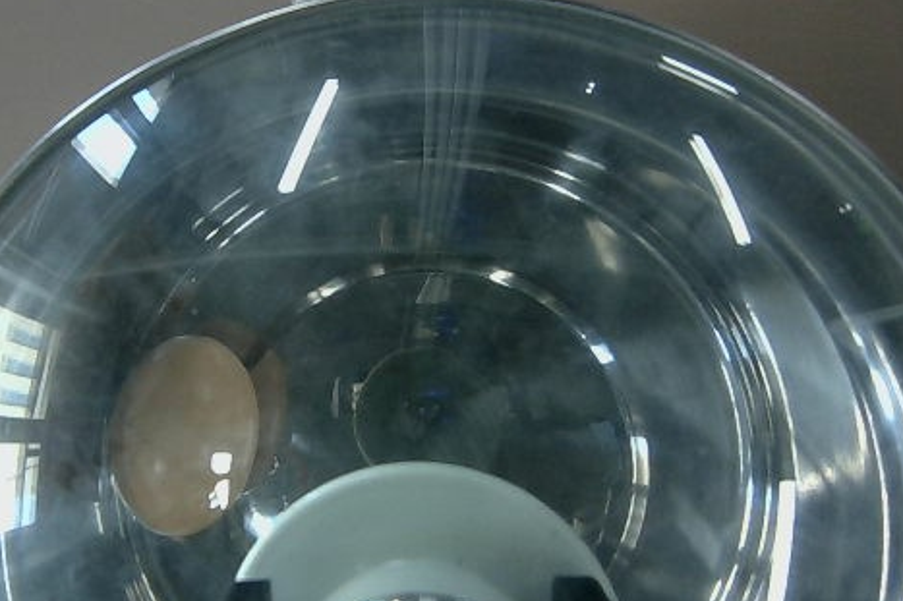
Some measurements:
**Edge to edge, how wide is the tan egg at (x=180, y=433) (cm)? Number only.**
4.3

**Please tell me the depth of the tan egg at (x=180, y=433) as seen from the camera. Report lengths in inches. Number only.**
9.9

